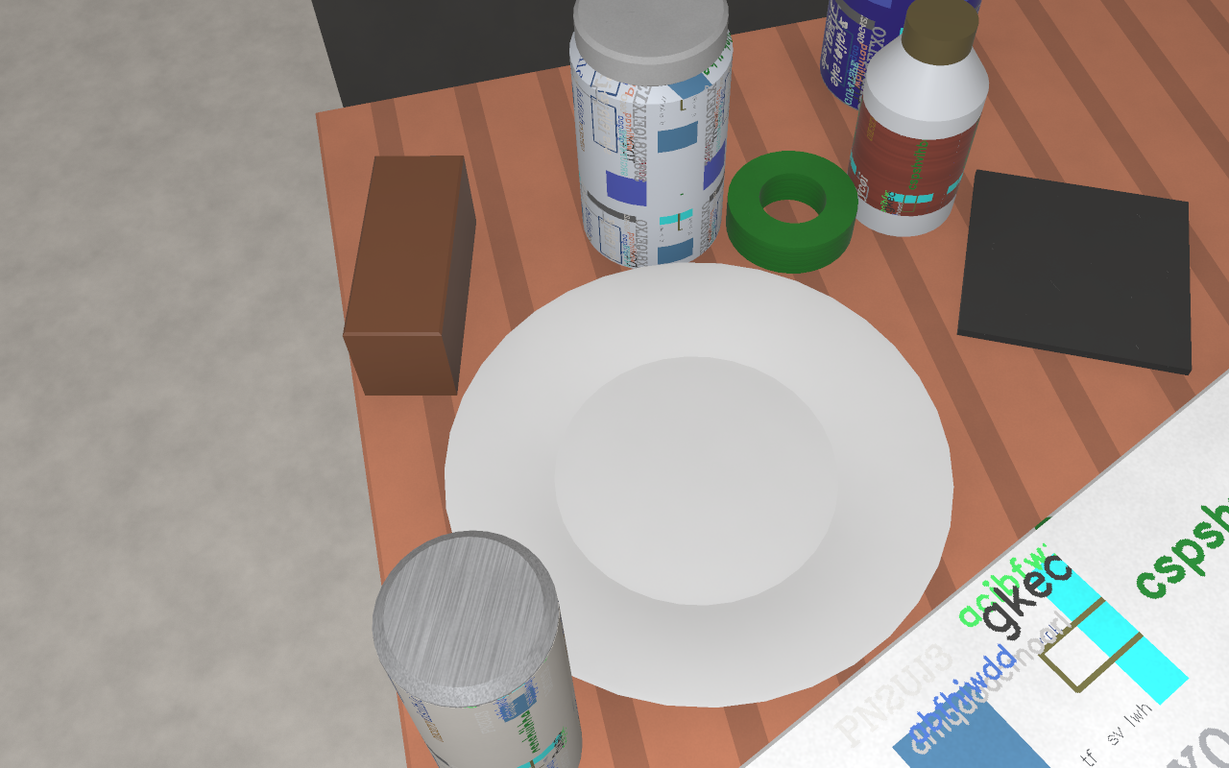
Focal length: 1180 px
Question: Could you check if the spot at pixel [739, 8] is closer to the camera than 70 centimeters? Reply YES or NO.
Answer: NO

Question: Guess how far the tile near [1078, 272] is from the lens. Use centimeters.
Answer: 55.4

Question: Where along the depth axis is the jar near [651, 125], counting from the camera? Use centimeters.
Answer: 48.2

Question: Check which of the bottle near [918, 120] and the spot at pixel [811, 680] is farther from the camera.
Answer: bottle near [918, 120]

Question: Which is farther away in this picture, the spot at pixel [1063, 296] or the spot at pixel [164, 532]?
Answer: spot at pixel [164, 532]

